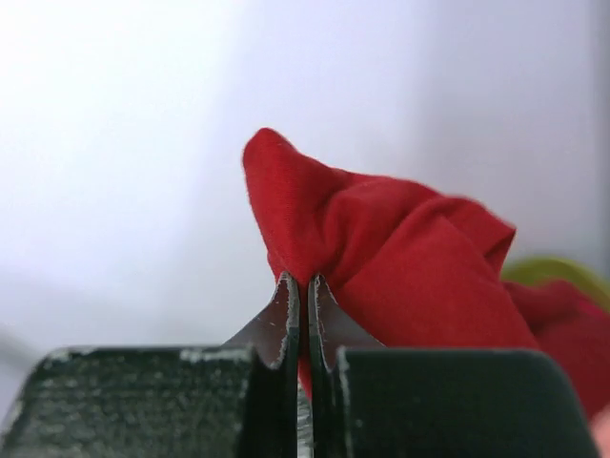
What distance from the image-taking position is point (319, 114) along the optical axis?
1.577ft

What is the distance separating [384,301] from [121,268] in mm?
610

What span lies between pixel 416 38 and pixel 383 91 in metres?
0.067

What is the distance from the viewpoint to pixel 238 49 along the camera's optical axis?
436mm

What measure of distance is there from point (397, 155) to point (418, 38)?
14.4cm

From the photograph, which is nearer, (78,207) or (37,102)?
(37,102)

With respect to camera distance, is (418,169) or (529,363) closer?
(529,363)

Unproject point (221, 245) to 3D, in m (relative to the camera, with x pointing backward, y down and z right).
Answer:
(-0.612, 0.021, -0.143)

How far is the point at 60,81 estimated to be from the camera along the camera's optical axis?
18.14 inches

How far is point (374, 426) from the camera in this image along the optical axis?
0.099ft

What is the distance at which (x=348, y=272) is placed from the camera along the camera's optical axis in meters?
0.159

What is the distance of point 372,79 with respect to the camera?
45.1 cm

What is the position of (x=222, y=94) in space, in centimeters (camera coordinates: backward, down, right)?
(-46.8, -17.4, -10.9)

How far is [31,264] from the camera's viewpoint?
2.138 feet

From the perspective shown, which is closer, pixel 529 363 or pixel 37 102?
pixel 529 363

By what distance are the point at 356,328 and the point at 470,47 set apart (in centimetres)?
44.1

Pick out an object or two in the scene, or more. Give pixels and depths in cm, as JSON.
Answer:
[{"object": "deep red t-shirt", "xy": [400, 267], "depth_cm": 16.9}]

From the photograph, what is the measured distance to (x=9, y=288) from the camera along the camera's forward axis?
27.36 inches
